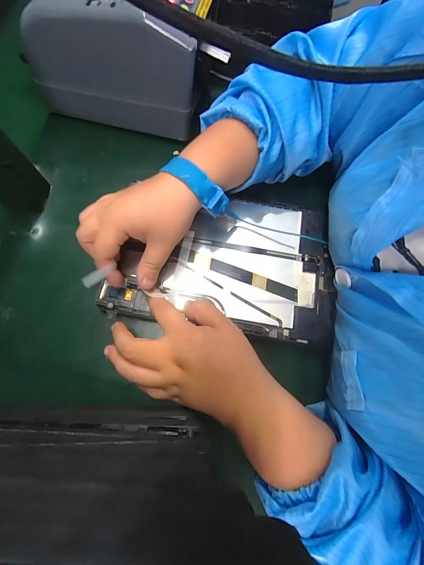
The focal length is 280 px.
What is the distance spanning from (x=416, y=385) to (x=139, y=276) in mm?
213

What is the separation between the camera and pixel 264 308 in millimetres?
278

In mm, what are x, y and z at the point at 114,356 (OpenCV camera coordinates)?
(-89, 66, 247)

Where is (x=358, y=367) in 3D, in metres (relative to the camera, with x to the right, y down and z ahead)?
(0.106, 0.061, 0.208)

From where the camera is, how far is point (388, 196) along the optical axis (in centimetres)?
19.2

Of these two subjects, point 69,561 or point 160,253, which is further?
point 160,253

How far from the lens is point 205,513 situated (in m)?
0.084

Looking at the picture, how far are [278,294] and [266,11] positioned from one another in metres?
0.341

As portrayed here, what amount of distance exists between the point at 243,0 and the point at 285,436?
0.461m

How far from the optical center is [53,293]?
292 mm

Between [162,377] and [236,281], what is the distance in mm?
117

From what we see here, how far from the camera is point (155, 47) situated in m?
0.248

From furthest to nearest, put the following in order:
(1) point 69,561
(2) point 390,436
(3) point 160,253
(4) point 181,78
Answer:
(4) point 181,78 > (3) point 160,253 > (2) point 390,436 > (1) point 69,561

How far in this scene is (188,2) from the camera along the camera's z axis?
247mm

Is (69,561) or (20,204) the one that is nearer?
(69,561)

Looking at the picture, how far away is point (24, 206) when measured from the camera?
307 millimetres

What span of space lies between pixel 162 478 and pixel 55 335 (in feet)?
0.764

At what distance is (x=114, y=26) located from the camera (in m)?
0.233

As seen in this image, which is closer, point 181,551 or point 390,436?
point 181,551

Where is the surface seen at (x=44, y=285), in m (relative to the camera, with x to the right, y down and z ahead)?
(-0.184, 0.004, 0.291)

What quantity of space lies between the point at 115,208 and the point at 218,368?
6.10 inches

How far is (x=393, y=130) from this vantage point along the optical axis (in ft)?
0.665

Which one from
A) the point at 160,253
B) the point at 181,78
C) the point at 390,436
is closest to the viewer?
the point at 390,436
